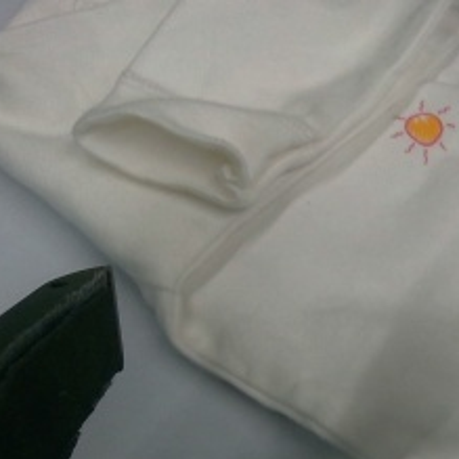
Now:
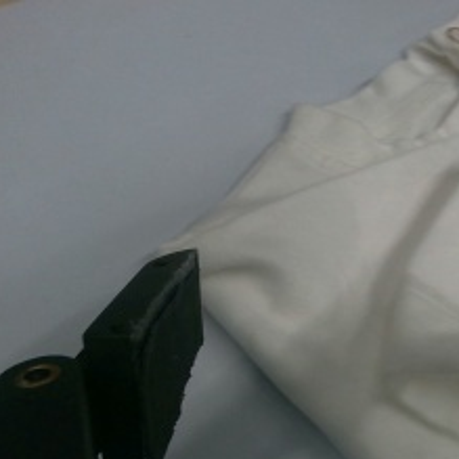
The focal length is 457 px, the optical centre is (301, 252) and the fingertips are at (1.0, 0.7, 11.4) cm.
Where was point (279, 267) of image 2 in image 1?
[16, 81]
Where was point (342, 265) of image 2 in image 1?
[78, 78]
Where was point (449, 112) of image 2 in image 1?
out of view
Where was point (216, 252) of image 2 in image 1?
out of view
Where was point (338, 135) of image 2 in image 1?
out of view
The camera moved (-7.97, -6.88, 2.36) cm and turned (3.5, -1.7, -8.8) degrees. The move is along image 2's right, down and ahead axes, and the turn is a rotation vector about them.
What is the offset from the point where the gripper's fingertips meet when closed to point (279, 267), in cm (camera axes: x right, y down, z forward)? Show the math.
Match in image 1: (16, 81)
Lens distortion: small
Corrected for the turn = (16, 81) rotated by (-3.5, 1.7, 8.8) degrees = (67, 76)
Shift in x = 67 - 279 = -212 px
Pixels from centre = 67 - 301 = -234 px
Depth = (focal length * move right - pixels from centre * move ahead) / shift = (457 * (-7.97) - (-234) * 2.36) / (-212) = (-3642.29 - (-552.24)) / (-212) = -3090.05 / (-212) = 14.6 cm
Right of the camera = (x - centre x) * depth / focal length = (279 - 301) * 14.6 / 457 = -0.7 cm
Down from the camera = (y - centre y) * depth / focal length = (267 - 252) * 14.6 / 457 = 0.5 cm
Offset = (right, down, depth) - fingertips = (-0.7, 0.5, 14.6) - (1.0, 0.7, 11.4) = (-1.7, -0.2, 3.2) cm
Would the fingertips close on that exact spot? no
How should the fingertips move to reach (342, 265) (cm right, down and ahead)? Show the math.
Match in image 1: (78, 78)
Lens distortion: small
Corrected for the turn = (78, 78) rotated by (-3.5, 1.7, 8.8) degrees = (125, 82)
Shift in x = 125 - 342 = -217 px
Pixels from centre = 125 - 301 = -176 px
Depth = (focal length * move right - pixels from centre * move ahead) / shift = (457 * (-7.97) - (-176) * 2.36) / (-217) = (-3642.29 - (-415.36)) / (-217) = -3226.93 / (-217) = 14.9 cm
Right of the camera = (x - centre x) * depth / focal length = (342 - 301) * 14.9 / 457 = 1.3 cm
Down from the camera = (y - centre y) * depth / focal length = (265 - 252) * 14.9 / 457 = 0.4 cm
Offset = (right, down, depth) - fingertips = (1.3, 0.4, 14.9) - (1.0, 0.7, 11.4) = (0.3, -0.3, 3.5) cm
Would the fingertips close on that exact spot? no
